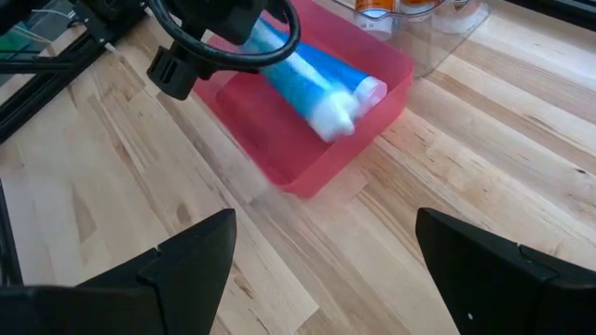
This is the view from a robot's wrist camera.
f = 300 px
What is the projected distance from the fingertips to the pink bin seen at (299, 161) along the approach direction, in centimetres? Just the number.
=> 25.6
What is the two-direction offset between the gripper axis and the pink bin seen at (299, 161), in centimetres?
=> left: 1.7 and down: 6.9
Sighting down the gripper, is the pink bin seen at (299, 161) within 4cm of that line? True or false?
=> False.
